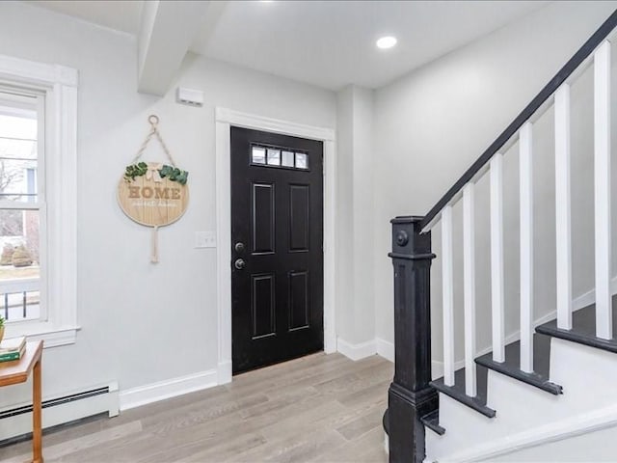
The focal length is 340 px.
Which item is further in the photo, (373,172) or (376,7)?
(373,172)

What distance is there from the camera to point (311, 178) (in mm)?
3129

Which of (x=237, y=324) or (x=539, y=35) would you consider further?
(x=237, y=324)

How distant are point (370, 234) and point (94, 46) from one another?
2.53m

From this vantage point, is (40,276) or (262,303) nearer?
(40,276)

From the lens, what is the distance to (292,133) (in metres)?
2.98

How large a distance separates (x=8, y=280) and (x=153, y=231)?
33.7 inches

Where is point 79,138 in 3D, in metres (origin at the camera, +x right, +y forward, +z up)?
(-1.45, 2.14, 0.59)

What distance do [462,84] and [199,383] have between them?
2.97 meters

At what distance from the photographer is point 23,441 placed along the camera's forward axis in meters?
1.93

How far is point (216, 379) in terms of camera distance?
102 inches

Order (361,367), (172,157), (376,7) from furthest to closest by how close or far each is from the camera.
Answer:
(361,367), (172,157), (376,7)

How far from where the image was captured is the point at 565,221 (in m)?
1.08

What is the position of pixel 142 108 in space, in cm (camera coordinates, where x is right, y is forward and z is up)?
(-115, 234, 85)

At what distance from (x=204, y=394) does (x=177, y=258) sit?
100 centimetres

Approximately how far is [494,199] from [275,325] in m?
2.16

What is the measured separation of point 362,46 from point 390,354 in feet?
8.37

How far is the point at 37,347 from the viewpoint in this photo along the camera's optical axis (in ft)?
5.95

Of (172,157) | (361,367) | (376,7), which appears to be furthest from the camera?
(361,367)

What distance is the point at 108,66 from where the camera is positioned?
7.29ft

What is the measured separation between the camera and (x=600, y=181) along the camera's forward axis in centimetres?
101

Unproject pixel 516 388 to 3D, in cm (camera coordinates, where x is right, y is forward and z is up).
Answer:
(74, 120, -56)

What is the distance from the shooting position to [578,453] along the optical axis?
104 cm
